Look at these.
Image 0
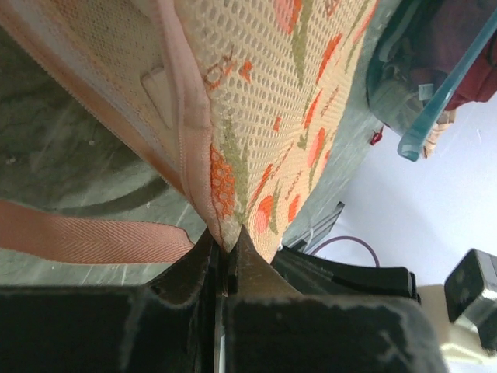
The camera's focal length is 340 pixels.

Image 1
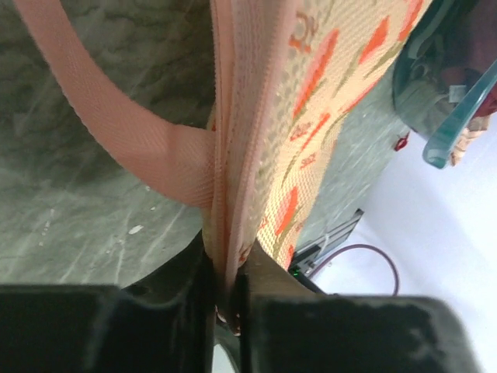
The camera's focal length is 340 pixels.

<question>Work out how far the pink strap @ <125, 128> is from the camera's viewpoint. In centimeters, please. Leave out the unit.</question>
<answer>10.0</answer>
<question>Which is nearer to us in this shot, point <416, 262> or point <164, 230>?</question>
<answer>point <164, 230></answer>
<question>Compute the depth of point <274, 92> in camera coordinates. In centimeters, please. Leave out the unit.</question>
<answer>8.5</answer>
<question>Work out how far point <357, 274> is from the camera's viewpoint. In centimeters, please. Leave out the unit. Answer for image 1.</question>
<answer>71.4</answer>
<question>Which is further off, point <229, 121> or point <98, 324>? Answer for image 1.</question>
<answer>point <229, 121></answer>
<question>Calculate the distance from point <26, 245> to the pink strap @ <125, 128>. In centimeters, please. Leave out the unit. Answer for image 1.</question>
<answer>8.0</answer>
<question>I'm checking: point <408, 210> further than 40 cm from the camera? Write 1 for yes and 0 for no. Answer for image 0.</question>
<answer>1</answer>
